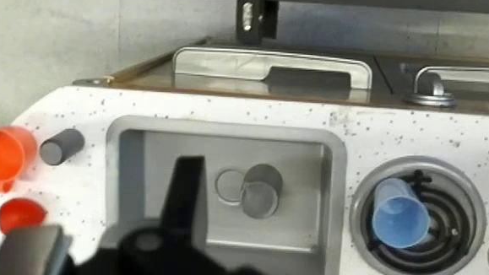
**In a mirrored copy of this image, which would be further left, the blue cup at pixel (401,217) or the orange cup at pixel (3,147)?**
the blue cup

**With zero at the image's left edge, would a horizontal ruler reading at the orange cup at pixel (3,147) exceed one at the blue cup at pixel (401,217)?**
no

